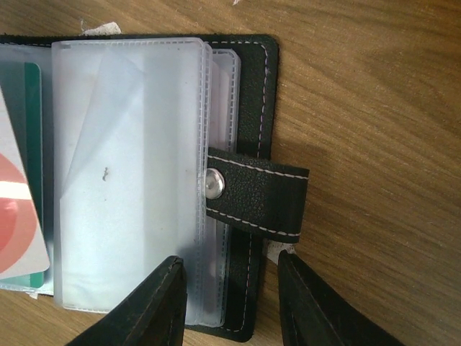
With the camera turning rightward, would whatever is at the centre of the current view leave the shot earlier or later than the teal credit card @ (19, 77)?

later

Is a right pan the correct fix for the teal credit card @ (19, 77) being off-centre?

no

